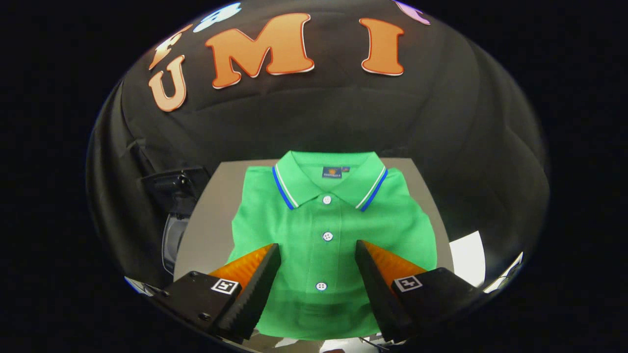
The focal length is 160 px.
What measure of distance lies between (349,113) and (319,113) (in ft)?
0.40

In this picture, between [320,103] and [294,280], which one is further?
[320,103]

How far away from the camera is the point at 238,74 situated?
0.40 meters

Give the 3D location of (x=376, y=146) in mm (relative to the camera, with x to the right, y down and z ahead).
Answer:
(275, -177, 708)

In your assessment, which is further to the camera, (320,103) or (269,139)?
(269,139)

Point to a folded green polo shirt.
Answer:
[304,230]

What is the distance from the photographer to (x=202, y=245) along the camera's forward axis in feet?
0.52

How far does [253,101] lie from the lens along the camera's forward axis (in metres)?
0.51

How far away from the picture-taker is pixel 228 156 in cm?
72.7

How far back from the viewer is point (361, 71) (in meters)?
0.43

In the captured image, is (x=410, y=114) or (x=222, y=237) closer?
(x=222, y=237)

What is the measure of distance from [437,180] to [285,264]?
1.14 m

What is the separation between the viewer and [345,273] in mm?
123

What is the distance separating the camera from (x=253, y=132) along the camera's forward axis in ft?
2.06

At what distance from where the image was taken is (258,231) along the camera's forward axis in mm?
162

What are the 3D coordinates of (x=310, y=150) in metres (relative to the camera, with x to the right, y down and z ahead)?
(-0.038, -0.151, 0.723)

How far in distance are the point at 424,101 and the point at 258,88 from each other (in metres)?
0.70

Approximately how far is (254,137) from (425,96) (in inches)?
31.77
